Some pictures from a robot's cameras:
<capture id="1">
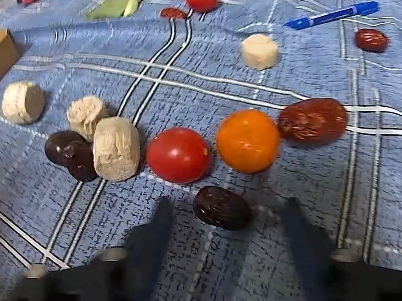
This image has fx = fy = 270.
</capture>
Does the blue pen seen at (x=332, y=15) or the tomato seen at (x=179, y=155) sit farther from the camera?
Between the tomato seen at (x=179, y=155) and the blue pen seen at (x=332, y=15), the one that lies farther from the camera is the blue pen.
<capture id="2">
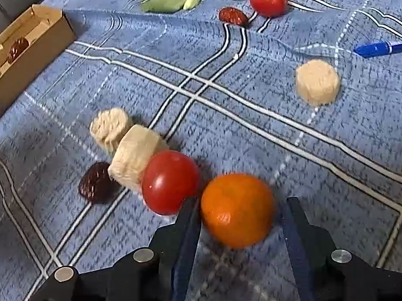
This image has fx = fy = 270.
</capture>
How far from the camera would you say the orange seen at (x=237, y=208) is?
From where the picture was taken, the orange seen at (x=237, y=208) is about 4.1 in away.
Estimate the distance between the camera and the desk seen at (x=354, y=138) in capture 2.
From the lens, the desk seen at (x=354, y=138) in capture 2 is about 5.6 in away.
